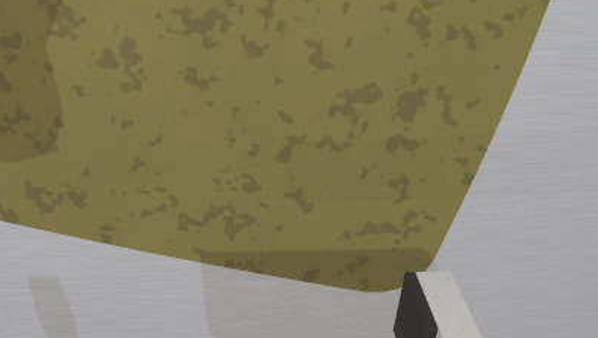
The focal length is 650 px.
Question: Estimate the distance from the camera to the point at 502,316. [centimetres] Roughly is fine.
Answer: 21 cm

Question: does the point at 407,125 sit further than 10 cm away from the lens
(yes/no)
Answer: Yes

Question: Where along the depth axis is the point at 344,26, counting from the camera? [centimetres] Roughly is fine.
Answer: 15 cm

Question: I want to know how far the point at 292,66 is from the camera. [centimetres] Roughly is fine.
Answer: 16 cm

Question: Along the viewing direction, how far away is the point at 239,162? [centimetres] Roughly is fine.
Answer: 17 cm

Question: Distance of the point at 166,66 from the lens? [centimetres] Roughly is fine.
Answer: 15 cm

